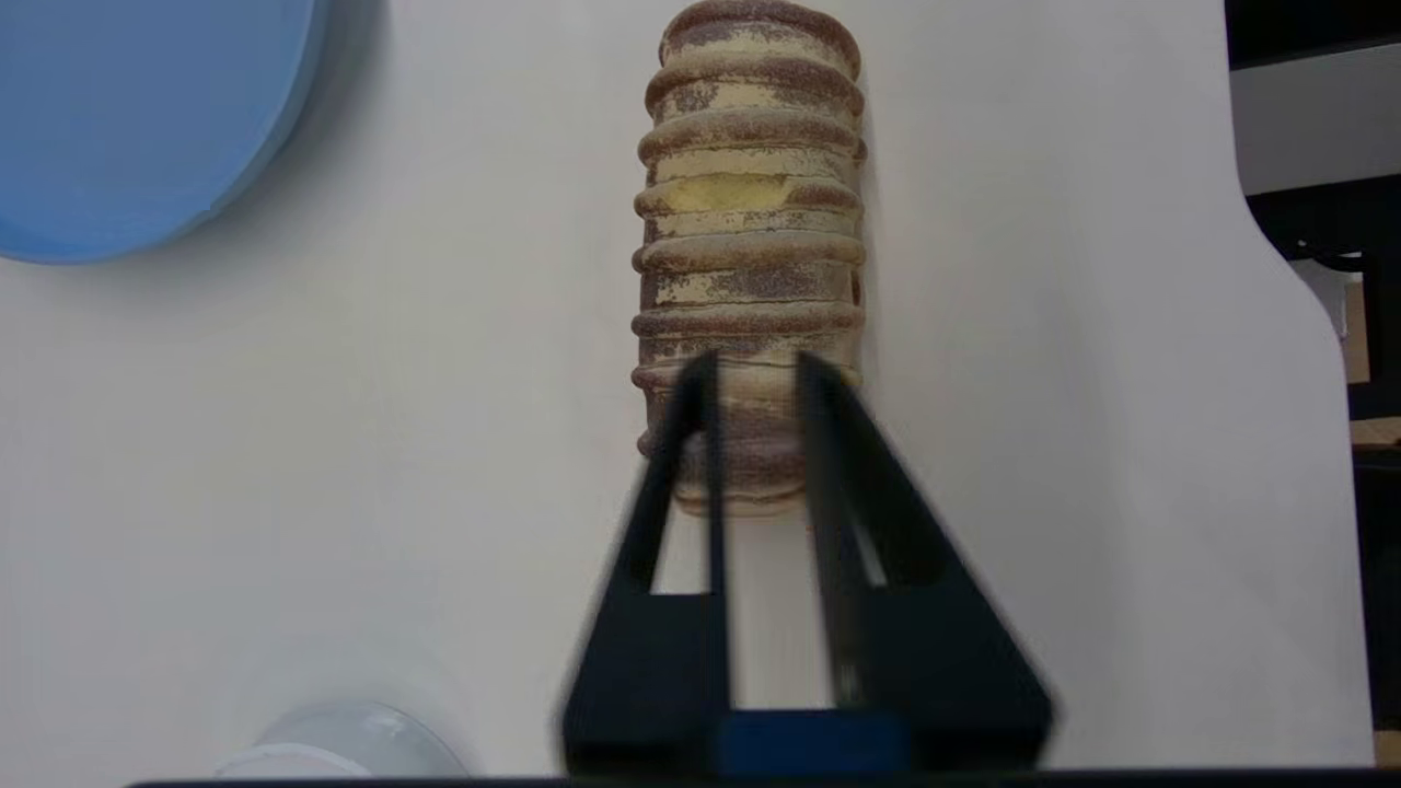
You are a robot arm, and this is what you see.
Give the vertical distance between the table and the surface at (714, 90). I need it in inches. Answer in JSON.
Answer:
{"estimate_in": 1.6}
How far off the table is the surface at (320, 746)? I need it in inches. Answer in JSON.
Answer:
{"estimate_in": 1.2}
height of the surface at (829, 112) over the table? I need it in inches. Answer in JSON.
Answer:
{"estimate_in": 1.3}
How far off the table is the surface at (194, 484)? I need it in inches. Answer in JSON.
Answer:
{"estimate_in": 0.0}
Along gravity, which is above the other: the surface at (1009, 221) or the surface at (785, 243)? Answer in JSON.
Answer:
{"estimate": "surface at (785, 243)"}
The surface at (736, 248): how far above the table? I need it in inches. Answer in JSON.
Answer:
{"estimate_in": 1.8}
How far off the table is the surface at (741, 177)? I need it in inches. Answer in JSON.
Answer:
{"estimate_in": 1.6}
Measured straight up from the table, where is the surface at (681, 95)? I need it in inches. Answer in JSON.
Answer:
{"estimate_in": 1.5}
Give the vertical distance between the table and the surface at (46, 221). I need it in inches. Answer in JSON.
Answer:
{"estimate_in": 0.7}
